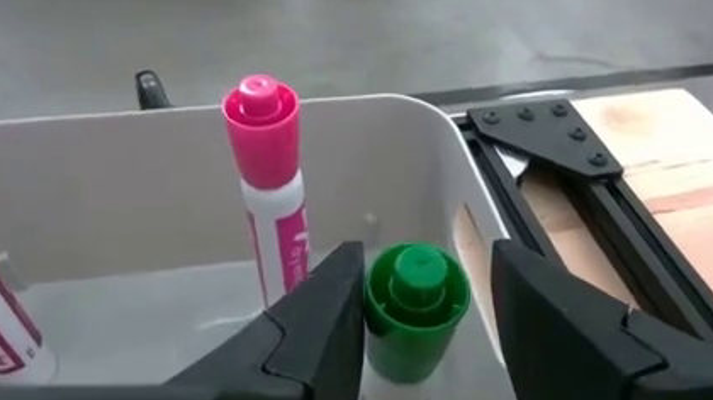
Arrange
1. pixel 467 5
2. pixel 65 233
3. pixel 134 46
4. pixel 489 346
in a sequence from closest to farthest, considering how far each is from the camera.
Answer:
pixel 489 346
pixel 65 233
pixel 134 46
pixel 467 5

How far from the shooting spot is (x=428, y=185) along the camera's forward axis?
20.8 cm

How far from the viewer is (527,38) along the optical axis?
2.039 meters

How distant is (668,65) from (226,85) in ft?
5.195

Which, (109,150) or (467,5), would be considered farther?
(467,5)

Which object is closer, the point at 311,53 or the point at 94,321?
the point at 94,321

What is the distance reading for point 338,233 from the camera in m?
0.235

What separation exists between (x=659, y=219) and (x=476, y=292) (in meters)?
0.147

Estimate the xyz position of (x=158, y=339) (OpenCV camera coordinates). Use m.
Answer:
(-0.075, 0.053, 0.218)

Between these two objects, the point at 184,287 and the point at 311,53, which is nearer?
the point at 184,287

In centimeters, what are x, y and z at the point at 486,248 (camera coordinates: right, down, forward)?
(4.0, 1.5, 16.8)

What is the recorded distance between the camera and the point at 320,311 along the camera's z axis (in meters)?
0.076

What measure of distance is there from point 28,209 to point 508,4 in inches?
90.75

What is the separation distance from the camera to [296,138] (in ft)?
0.458

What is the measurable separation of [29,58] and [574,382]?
2.140 metres

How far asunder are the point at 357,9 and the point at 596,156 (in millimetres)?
2015

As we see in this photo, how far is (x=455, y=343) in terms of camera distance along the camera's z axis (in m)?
0.195

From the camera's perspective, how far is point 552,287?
81 millimetres

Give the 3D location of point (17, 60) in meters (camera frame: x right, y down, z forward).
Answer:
(-1.102, -0.459, 1.832)

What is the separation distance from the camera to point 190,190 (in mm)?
210

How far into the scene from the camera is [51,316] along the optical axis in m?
0.223

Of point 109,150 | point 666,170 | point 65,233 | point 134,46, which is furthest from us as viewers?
point 134,46

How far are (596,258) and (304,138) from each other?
145 mm
